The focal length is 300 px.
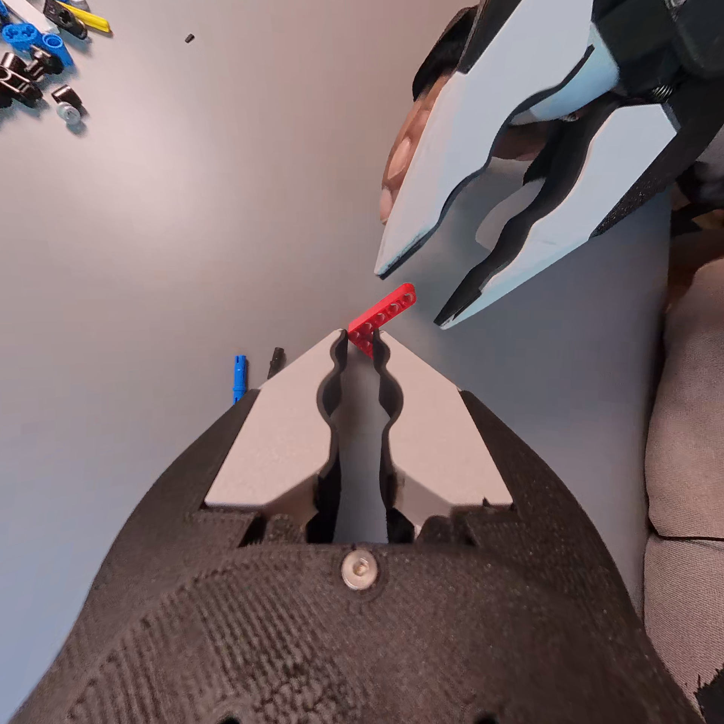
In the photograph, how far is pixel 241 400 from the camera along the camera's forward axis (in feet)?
0.300

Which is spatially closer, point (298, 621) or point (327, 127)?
point (298, 621)

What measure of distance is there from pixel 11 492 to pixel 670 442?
335 mm

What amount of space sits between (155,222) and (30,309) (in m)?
0.062

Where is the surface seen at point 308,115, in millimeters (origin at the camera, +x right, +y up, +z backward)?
(-32, 146, -180)

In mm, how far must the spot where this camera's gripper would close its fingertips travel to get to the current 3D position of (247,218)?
86

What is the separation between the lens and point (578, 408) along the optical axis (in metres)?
0.199

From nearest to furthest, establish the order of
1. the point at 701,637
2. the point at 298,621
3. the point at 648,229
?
1. the point at 298,621
2. the point at 701,637
3. the point at 648,229

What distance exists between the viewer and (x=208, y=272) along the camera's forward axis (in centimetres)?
14.8

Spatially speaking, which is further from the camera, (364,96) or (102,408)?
(364,96)

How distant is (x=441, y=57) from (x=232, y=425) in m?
0.143

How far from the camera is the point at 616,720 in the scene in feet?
0.121

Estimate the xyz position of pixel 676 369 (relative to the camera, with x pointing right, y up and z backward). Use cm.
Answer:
(21.2, -0.5, -20.5)

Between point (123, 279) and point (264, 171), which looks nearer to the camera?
point (123, 279)

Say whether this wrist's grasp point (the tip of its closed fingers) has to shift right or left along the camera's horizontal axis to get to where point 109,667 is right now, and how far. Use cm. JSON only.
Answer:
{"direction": "left", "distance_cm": 3.3}

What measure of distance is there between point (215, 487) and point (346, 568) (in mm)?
34

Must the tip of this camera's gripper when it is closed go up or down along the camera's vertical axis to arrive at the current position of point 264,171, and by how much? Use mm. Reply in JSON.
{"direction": "up", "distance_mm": 90}

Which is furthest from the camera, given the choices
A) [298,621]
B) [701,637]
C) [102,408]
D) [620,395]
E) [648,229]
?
[648,229]

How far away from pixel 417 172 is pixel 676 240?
1.051ft

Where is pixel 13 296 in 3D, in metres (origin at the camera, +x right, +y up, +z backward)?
(-0.143, 0.027, -0.125)

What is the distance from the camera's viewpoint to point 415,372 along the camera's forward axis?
104mm

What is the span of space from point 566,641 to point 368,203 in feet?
0.637

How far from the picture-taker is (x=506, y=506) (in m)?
0.064

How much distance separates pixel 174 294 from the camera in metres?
0.142

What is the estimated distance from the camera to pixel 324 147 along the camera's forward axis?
0.588ft

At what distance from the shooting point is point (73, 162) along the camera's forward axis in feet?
0.457

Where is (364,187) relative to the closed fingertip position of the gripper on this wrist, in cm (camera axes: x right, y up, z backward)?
(0.2, 9.1, -3.0)
